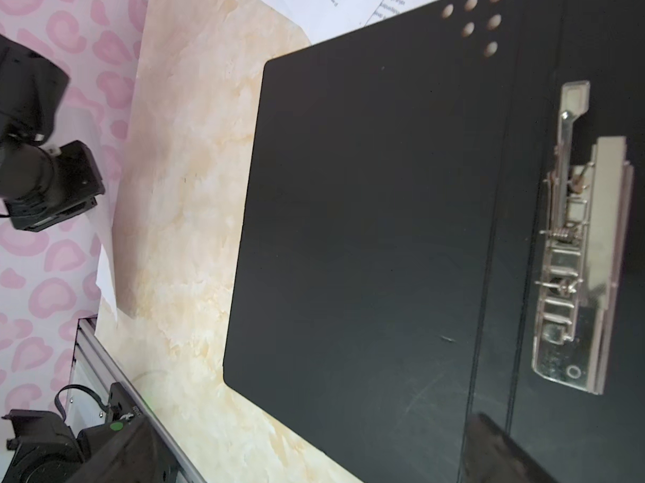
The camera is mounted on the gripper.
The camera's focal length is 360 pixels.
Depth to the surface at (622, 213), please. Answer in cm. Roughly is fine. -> Roughly 17 centimeters from the viewpoint.
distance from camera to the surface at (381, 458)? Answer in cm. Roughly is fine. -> 24 centimeters, roughly.
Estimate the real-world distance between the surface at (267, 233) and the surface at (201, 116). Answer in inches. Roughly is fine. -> Straight line: 8 inches.
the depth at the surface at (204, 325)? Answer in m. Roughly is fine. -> That's 0.39 meters.
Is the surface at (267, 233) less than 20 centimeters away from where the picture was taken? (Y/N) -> N
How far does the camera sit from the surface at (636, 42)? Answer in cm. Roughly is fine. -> Around 17 centimeters.
